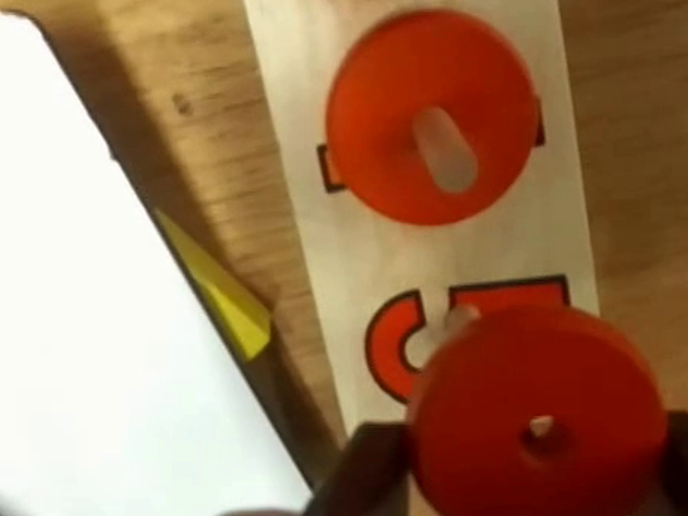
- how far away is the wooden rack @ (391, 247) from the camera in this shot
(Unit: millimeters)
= 208
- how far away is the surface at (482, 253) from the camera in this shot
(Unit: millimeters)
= 209
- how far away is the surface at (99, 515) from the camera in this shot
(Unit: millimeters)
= 211
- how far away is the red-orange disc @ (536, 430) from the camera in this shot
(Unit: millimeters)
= 154
